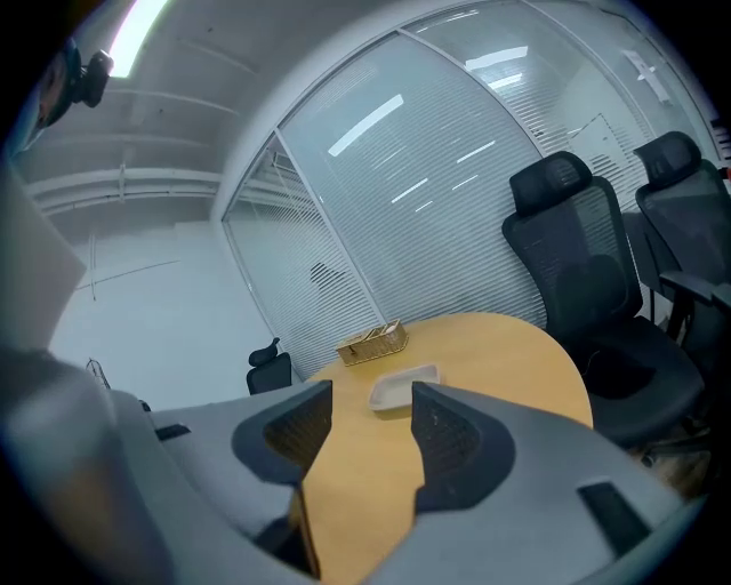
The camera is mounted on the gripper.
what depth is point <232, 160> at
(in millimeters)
about 1103mm
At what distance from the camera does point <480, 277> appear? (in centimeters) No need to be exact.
about 69cm
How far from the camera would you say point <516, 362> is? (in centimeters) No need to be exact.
about 27cm
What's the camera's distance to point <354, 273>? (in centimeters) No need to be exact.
about 93cm
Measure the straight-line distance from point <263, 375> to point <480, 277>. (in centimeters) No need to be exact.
about 150cm
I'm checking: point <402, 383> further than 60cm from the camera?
no
